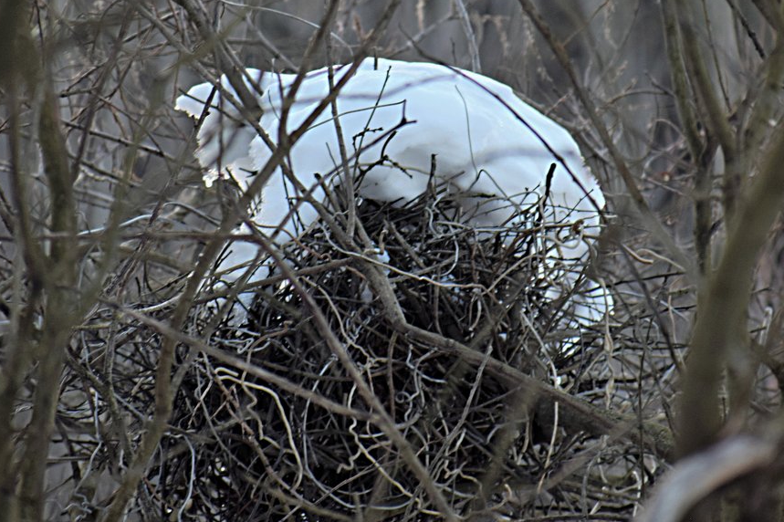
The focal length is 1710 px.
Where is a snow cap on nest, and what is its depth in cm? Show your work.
Pixel: (397, 142)
Endpoints: (176, 106), (584, 165)
Apparent size = √((584 - 176)² + (165 - 106)²) = 412 px
Physical size ≈ 37.0 cm
Distance from the camera = focal length · physical size / apparent size = 1710 · 37.0 / 412 = 153.6 cm
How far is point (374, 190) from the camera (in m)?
1.512
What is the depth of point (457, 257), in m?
1.445
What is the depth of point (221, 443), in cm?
140.6
